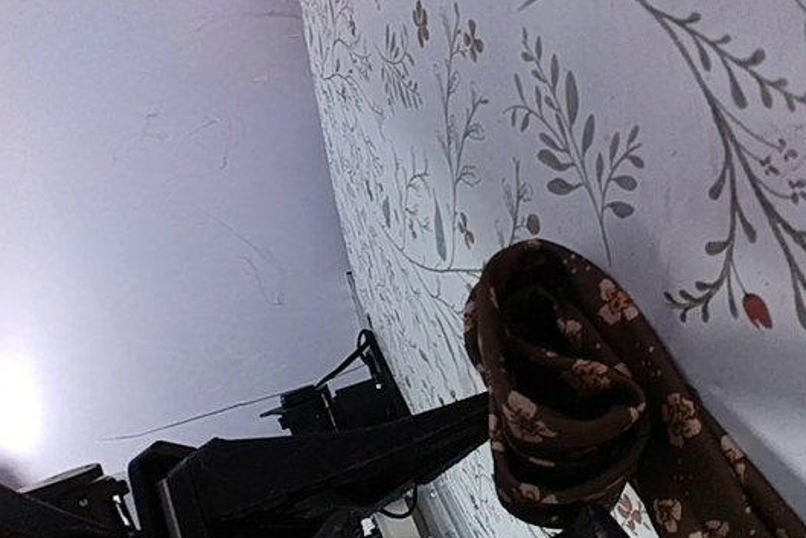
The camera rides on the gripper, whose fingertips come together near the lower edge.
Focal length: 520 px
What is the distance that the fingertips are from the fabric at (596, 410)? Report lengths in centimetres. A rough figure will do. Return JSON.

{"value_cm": 3}

